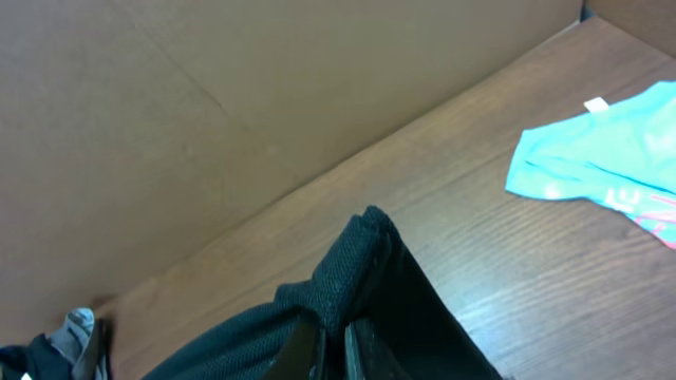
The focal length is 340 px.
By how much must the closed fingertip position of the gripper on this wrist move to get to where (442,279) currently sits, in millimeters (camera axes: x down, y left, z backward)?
(111, -173, -456)

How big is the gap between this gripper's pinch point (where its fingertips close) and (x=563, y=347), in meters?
0.49

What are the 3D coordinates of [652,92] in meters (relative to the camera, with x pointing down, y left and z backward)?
(-0.154, -0.508, -0.544)

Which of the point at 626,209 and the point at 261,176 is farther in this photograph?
the point at 261,176

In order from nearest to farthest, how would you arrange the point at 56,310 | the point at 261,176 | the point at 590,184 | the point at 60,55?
the point at 60,55 < the point at 590,184 < the point at 261,176 < the point at 56,310

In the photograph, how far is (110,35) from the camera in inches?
16.81

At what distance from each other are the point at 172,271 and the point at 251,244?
231 millimetres

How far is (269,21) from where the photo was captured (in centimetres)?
49.1

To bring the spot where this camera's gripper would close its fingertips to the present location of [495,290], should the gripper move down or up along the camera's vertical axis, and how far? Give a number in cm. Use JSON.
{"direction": "down", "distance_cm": 11.8}

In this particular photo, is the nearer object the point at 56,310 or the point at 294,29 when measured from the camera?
the point at 294,29

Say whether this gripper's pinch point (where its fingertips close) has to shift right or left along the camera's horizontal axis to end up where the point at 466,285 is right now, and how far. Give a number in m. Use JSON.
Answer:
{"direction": "right", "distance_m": 0.205}

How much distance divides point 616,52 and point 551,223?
0.35 meters

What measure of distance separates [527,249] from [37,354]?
3.142 feet

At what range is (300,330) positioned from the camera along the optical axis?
7.0 cm

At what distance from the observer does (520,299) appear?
0.49m

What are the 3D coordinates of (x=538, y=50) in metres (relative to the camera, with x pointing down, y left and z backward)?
(-0.278, -0.408, -0.681)

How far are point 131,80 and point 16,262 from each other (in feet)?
1.51

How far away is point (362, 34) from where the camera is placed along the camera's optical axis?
559 millimetres

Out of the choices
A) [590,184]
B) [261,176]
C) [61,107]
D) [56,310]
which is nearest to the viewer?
[61,107]

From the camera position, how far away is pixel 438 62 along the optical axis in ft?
2.17

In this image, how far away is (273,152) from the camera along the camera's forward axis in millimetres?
677

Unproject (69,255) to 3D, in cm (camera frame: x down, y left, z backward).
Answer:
(13.6, 53.3, -68.0)

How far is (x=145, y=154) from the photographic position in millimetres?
573

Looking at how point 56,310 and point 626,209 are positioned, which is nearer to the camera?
point 626,209

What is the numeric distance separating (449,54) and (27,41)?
0.64m

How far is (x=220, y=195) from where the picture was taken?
71.2 centimetres

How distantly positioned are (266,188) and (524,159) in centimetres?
50.0
